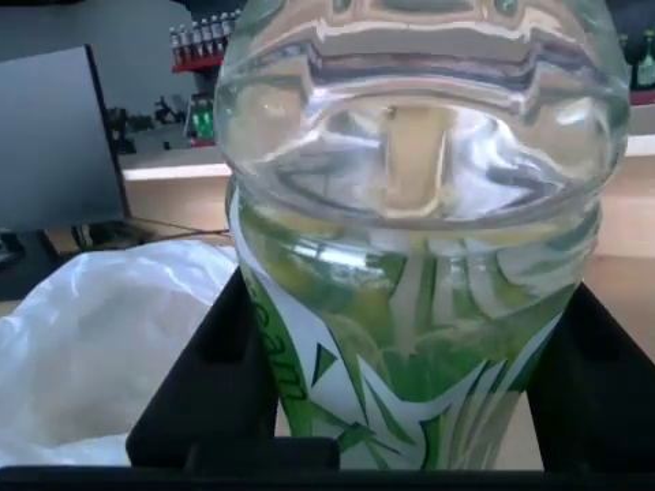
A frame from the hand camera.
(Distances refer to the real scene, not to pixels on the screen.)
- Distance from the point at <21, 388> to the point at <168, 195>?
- 23.4 in
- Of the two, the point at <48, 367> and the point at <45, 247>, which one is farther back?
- the point at <45, 247>
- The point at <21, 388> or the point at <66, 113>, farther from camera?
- the point at <66, 113>
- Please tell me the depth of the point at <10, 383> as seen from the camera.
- 16.5 in
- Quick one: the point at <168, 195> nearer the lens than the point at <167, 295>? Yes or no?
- no
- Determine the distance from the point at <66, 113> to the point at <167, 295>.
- 19.3 in
